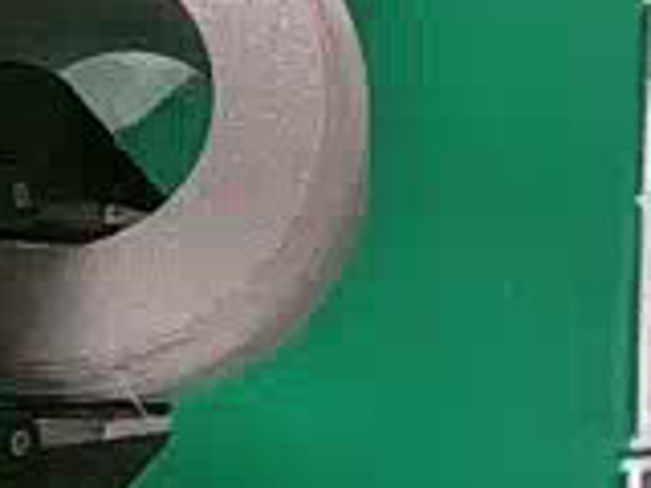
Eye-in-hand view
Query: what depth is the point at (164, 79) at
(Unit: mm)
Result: It's 332 mm away.
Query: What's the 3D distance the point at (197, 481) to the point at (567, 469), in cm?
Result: It comes to 20.7 cm.
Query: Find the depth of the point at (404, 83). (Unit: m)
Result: I'd estimate 0.471 m.
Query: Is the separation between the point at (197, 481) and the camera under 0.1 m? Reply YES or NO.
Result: NO
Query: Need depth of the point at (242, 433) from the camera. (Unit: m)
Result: That's 0.372 m.
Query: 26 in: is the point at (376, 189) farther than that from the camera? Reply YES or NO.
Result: NO
